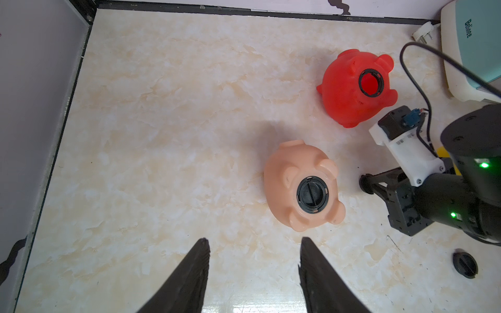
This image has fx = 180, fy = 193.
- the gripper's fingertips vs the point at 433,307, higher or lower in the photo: higher
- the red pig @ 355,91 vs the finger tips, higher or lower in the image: higher
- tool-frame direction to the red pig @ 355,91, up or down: up
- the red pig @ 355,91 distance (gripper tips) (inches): 10.8
